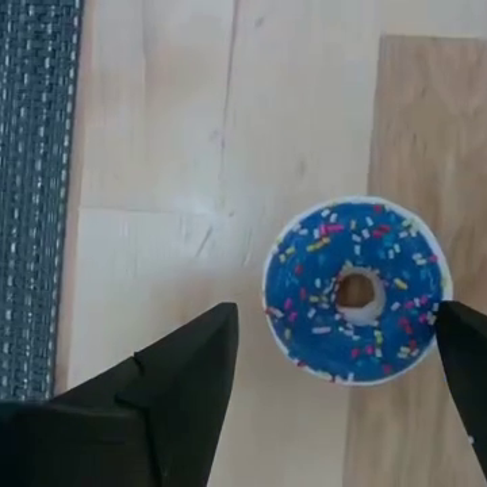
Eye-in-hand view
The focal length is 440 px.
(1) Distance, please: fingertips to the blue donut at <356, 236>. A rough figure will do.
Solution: 2 cm
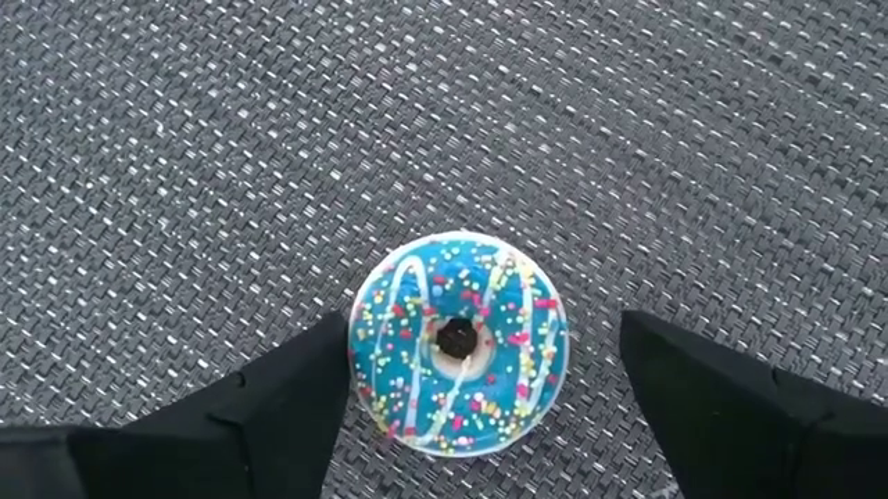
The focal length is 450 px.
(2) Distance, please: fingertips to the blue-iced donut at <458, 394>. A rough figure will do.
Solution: 2 cm
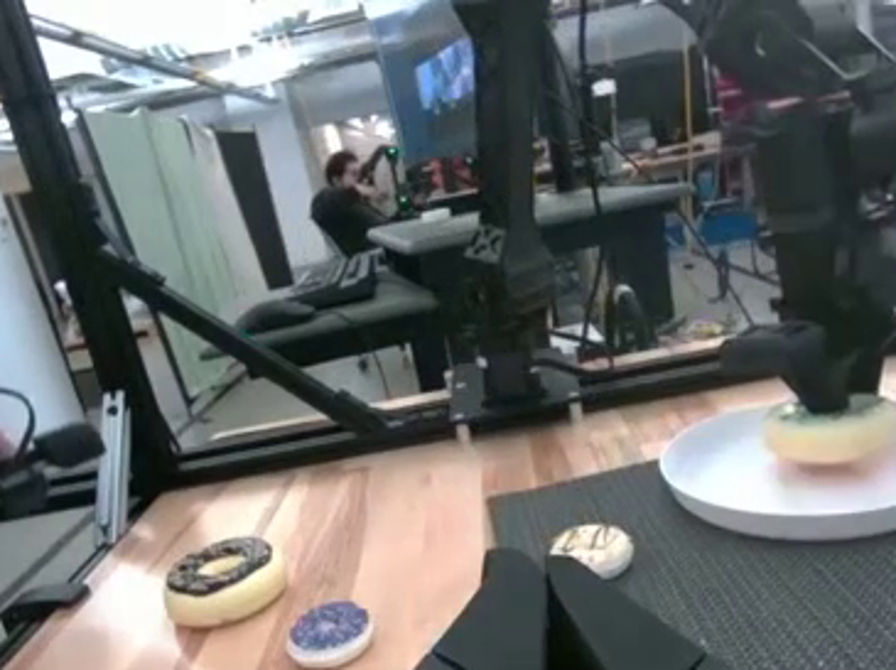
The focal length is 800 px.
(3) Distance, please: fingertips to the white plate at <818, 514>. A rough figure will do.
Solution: 38 cm
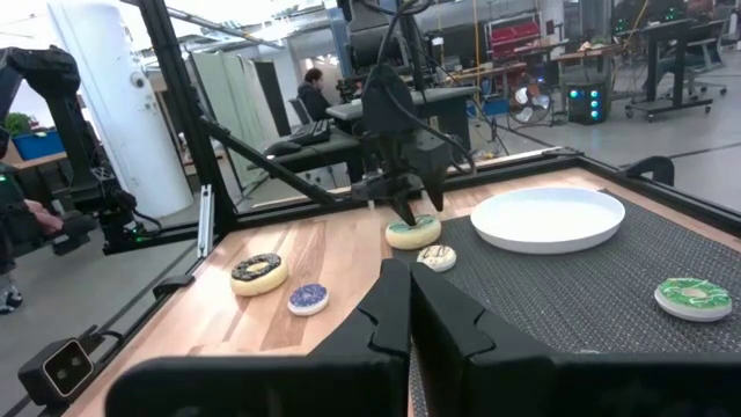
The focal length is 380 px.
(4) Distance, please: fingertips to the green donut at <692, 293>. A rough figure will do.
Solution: 34 cm
